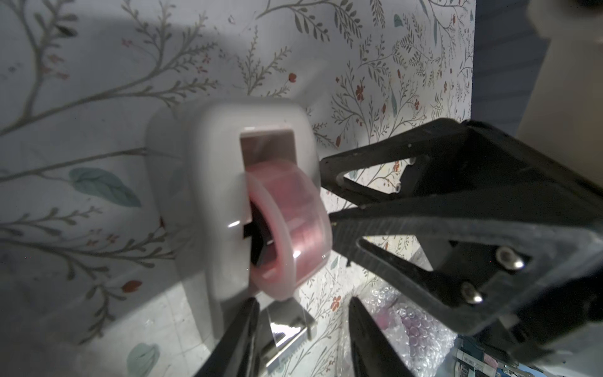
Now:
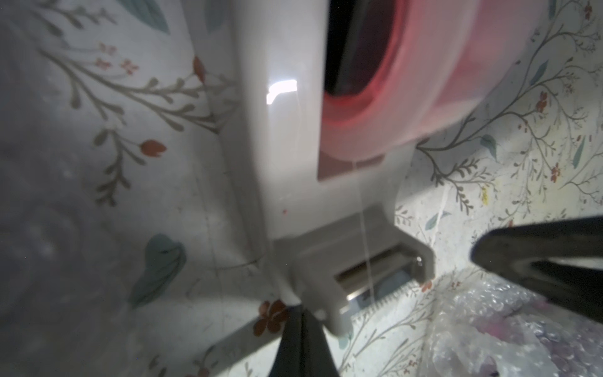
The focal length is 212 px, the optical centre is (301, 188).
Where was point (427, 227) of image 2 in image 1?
[331, 267]
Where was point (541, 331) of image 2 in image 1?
[405, 313]
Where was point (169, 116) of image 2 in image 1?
[143, 260]
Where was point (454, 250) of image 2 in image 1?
[351, 276]
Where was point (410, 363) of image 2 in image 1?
[330, 363]
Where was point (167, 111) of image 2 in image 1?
[141, 257]
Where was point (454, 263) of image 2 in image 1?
[353, 284]
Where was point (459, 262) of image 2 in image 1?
[356, 282]
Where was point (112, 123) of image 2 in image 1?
[100, 280]
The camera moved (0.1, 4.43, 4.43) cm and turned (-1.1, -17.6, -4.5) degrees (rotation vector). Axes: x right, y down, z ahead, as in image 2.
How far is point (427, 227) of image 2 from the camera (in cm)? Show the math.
Same point in image 1: (331, 267)
Lens distortion: small
With the camera's turn undone = (331, 267) rotated by (1.1, 17.6, 4.5) degrees = (395, 274)
Parallax in y = 274 − 227 = 47 px
Pixels from centre = 274 − 188 = 86 px
Depth = (focal length × move down − pixels from centre × move ahead) / parallax = (212 × 4.43 − 86 × 4.43) / 47 = (939.16 − 380.98) / 47 = 558.18 / 47 = 11.9 cm
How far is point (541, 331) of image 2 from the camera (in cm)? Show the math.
Same point in image 1: (405, 313)
Lens distortion: small, but non-square pixels can throw off triangulation
Depth ≈ 15.8 cm
